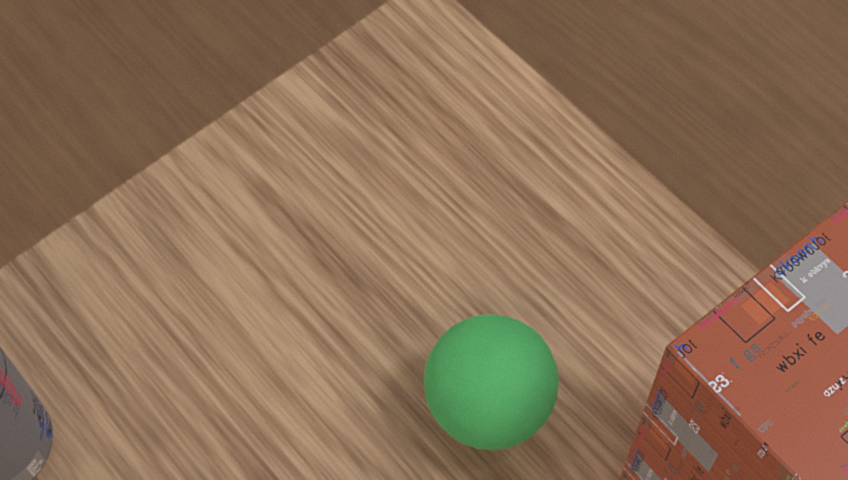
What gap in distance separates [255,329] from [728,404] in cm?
26.3

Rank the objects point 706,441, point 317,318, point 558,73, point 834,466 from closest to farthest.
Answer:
1. point 834,466
2. point 706,441
3. point 317,318
4. point 558,73

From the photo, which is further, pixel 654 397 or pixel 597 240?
pixel 597 240

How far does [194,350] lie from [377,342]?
0.08 meters

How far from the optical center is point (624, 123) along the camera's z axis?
1417 millimetres

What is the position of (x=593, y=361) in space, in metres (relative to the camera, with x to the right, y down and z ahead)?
(0.076, 0.054, 0.587)

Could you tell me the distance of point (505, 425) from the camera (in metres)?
0.53

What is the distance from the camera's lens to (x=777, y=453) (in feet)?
1.27

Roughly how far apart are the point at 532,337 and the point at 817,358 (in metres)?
0.16

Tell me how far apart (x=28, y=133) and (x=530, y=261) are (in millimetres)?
952

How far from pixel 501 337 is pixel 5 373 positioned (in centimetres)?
19.6

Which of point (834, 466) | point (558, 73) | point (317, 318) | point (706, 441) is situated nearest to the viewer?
point (834, 466)

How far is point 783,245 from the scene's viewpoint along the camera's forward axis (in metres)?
1.34

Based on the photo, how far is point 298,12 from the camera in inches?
58.95

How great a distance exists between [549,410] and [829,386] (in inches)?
6.37

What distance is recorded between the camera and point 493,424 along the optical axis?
529 millimetres

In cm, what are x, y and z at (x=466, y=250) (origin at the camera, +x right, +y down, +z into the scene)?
(2.0, 0.5, 61.5)

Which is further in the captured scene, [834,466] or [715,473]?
[715,473]

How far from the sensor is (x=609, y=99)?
143.2cm

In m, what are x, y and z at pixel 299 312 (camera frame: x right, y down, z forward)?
(-0.057, 0.033, 0.601)

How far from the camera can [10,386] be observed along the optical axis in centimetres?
51.5

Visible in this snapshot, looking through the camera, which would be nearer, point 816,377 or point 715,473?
point 816,377

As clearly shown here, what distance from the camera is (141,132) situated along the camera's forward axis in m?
1.42
